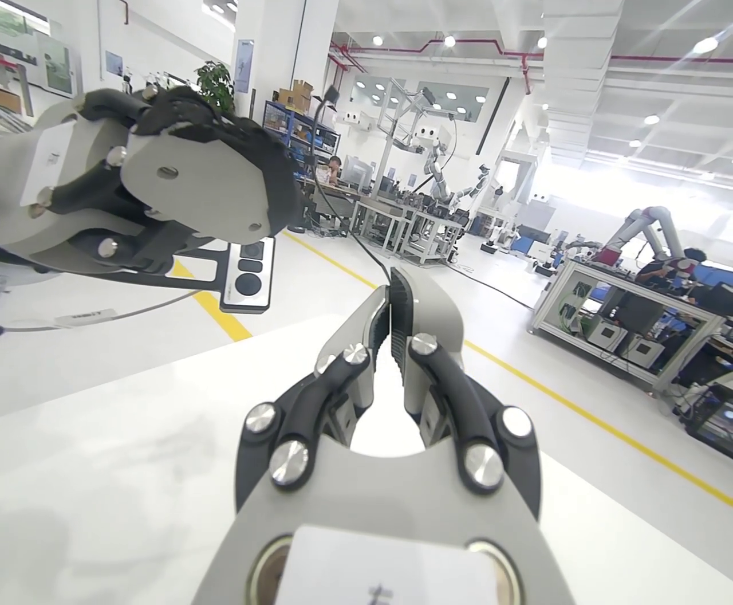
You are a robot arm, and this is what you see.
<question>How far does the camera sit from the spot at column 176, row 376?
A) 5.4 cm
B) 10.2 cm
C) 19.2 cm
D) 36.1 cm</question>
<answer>D) 36.1 cm</answer>
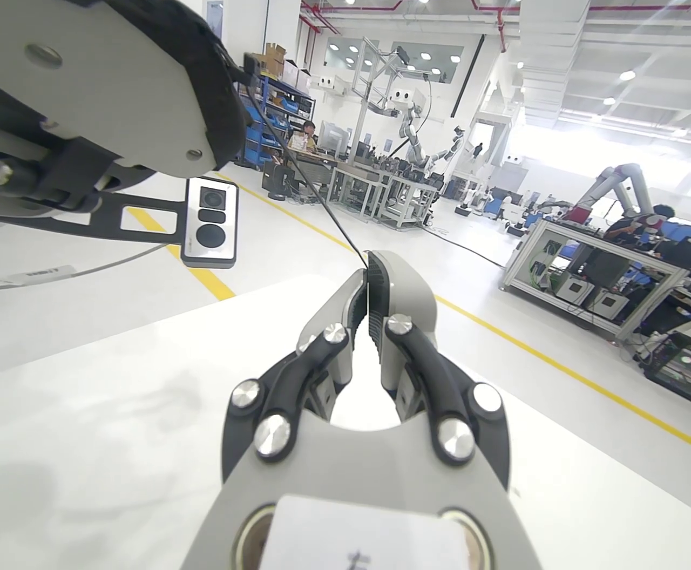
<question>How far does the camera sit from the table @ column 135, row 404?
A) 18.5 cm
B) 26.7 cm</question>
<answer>B) 26.7 cm</answer>
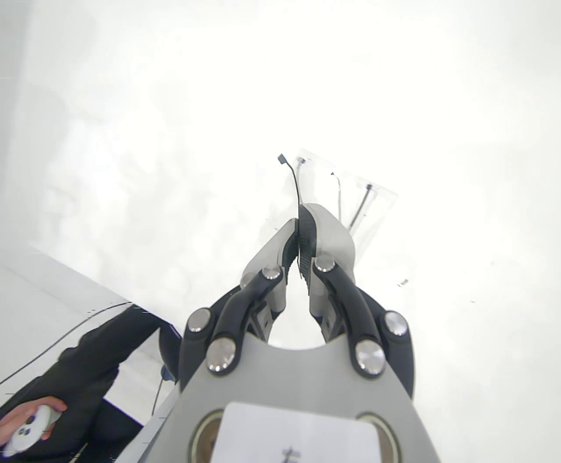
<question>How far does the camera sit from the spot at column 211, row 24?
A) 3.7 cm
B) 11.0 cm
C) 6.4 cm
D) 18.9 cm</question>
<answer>D) 18.9 cm</answer>
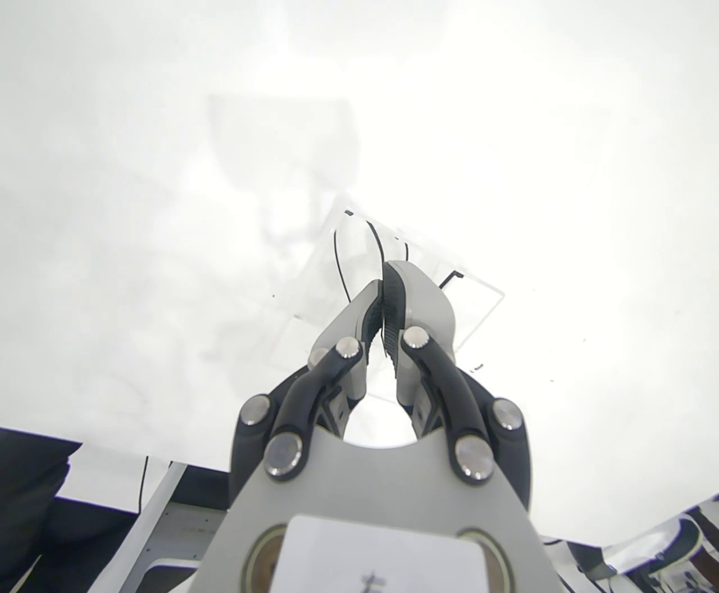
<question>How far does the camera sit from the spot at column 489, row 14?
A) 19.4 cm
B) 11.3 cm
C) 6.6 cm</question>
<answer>B) 11.3 cm</answer>
